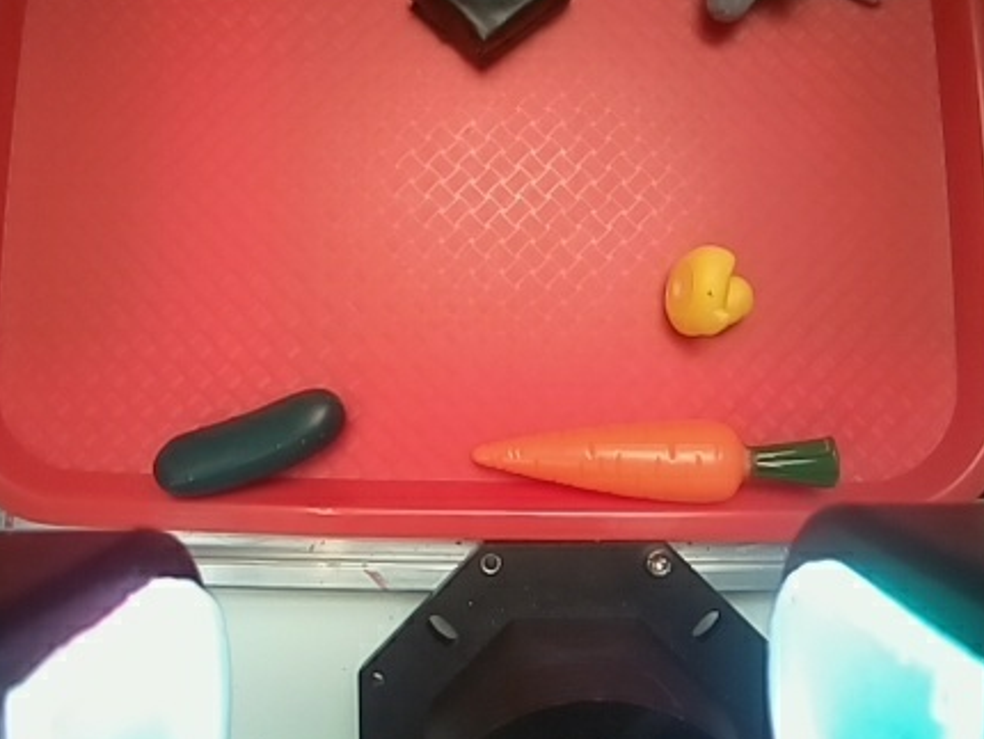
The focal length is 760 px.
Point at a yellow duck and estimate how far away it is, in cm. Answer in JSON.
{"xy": [705, 291], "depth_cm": 26.9}
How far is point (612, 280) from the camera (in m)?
0.289
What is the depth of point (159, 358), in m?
0.289
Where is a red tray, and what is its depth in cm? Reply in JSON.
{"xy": [232, 161], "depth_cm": 29.7}
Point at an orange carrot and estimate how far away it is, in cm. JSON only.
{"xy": [632, 463], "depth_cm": 26.0}
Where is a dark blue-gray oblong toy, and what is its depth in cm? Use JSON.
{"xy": [250, 445], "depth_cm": 26.2}
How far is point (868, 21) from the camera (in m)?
0.301
